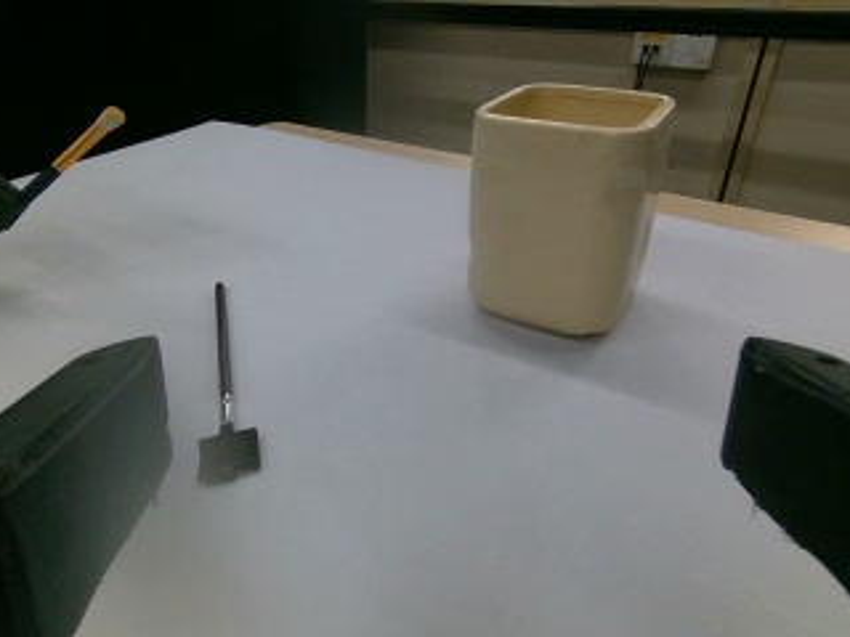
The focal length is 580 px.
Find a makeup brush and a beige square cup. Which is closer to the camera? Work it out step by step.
Makeup brush: at (30, 192), depth ≈ 32.3 cm
Beige square cup: at (567, 139), depth ≈ 24.5 cm
Depths: 24.5 < 32.3
Answer: beige square cup
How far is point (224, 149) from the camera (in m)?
0.61
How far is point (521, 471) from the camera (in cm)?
22.8
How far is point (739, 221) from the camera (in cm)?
46.1
